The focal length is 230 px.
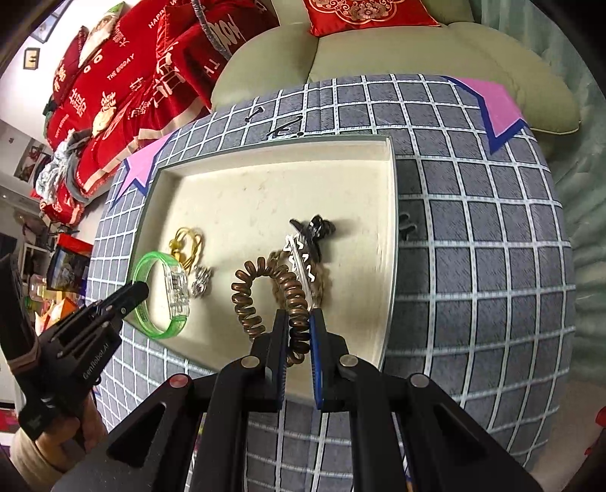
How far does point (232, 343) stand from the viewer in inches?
7.99

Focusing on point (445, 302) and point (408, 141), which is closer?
point (445, 302)

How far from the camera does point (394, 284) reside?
0.139m

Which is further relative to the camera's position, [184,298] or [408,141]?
[408,141]

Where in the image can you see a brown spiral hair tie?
(246, 298)

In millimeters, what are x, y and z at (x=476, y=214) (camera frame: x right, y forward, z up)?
(157, 158, 39)

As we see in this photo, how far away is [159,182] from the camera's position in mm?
267

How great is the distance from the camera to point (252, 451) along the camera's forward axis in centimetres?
17.3

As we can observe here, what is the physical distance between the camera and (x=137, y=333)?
10.15 inches

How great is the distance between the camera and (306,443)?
16.1 centimetres

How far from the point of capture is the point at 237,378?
0.065 meters

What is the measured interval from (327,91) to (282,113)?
6.6 cm

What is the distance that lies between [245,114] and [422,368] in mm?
356

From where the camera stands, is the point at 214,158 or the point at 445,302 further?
the point at 214,158

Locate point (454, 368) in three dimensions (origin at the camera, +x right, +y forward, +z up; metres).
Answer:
(0.125, 0.139, -0.087)

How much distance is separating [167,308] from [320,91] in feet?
1.076

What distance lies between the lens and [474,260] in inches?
5.97

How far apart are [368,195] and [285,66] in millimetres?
443
